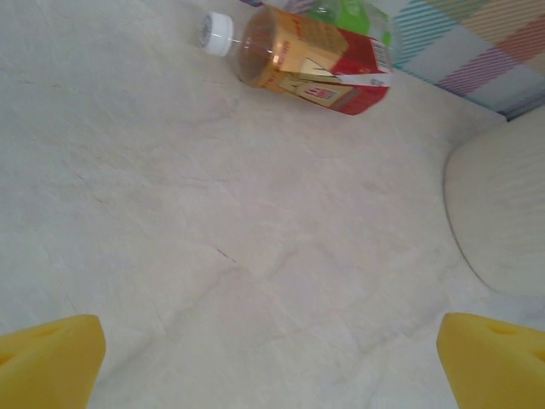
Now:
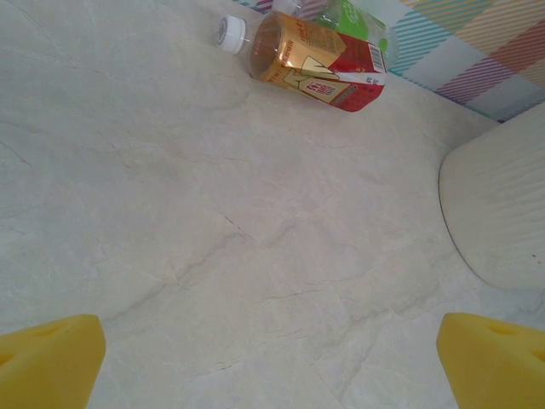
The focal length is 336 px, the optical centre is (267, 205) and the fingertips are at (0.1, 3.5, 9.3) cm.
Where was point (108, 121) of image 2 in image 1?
[74, 147]
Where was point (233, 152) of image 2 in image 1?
[224, 172]
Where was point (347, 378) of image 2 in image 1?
out of view
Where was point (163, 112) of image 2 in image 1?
[139, 131]
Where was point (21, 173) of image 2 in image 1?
out of view
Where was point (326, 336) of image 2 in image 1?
[334, 373]
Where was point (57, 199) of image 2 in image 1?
[13, 251]
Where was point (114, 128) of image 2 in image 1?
[81, 155]
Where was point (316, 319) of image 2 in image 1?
[322, 356]
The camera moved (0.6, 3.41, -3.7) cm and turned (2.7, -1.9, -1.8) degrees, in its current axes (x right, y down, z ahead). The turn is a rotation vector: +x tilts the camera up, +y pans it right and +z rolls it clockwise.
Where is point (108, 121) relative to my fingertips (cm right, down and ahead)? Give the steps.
In image 1: (74, 147)
Lens distortion: small
Without the rotation = (74, 147) rotated by (-2.7, 1.9, 1.8) degrees = (91, 158)
Shift in y = 158 − 121 = 37 px
Pixels from centre = 158 − 205 = -47 px
Depth = (focal length × move down − pixels from centre × move ahead) ÷ shift = (336 × 3.41 − (-47) × (-3.7)) ÷ 37 = (1145.76 − 173.9) ÷ 37 = 971.86 ÷ 37 = 26.3 cm
Right of the camera = (x − centre x) × depth ÷ focal length = (108 − 267) × 26.3 ÷ 336 = -12.4 cm
Down from the camera = (y − centre y) × depth ÷ focal length = (121 − 205) × 26.3 ÷ 336 = -6.6 cm
From the fingertips = (right, down, depth) − fingertips = (-12.4, -6.6, 26.3) − (0.1, 3.5, 9.3) = (-12.5, -10.1, 17.0) cm
Between the fingers? no
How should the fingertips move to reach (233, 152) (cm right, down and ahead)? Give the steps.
In image 1: (224, 172)
Lens distortion: small
Without the rotation = (224, 172) rotated by (-2.7, 1.9, 1.8) degrees = (236, 187)
Shift in y = 187 − 152 = 35 px
Pixels from centre = 187 − 205 = -18 px
Depth = (focal length × move down − pixels from centre × move ahead) ÷ shift = (336 × 3.41 − (-18) × (-3.7)) ÷ 35 = (1145.76 − 66.6) ÷ 35 = 1079.16 ÷ 35 = 30.8 cm
Right of the camera = (x − centre x) × depth ÷ focal length = (233 − 267) × 30.8 ÷ 336 = -3.1 cm
Down from the camera = (y − centre y) × depth ÷ focal length = (152 − 205) × 30.8 ÷ 336 = -4.9 cm
From the fingertips = (right, down, depth) − fingertips = (-3.1, -4.9, 30.8) − (0.1, 3.5, 9.3) = (-3.2, -8.4, 21.5) cm
Between the fingers? no
